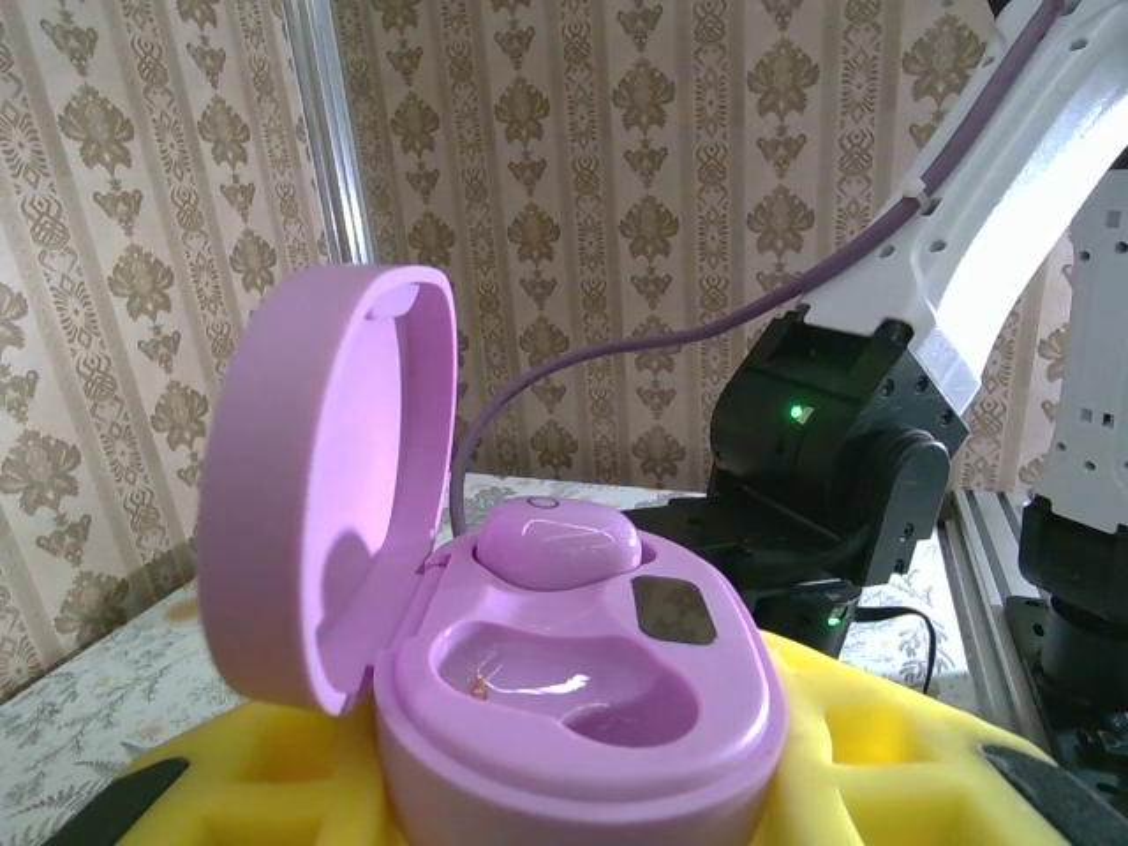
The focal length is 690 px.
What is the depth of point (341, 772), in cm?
6.8
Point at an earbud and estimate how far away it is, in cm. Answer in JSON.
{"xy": [538, 541], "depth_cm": 9.6}
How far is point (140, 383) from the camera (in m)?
0.656
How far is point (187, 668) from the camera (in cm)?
56.1
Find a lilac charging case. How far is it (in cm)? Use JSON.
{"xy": [612, 709], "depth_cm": 7.4}
